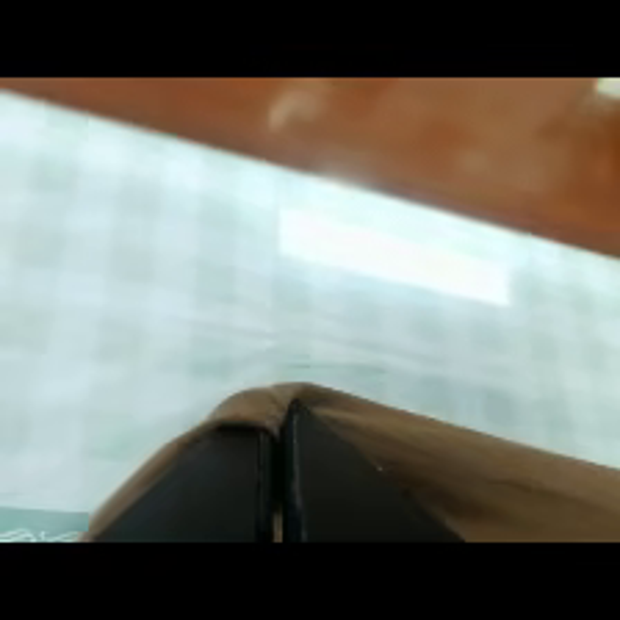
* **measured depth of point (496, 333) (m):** 0.710
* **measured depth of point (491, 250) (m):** 0.760
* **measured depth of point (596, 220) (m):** 0.854
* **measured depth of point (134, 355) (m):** 0.534
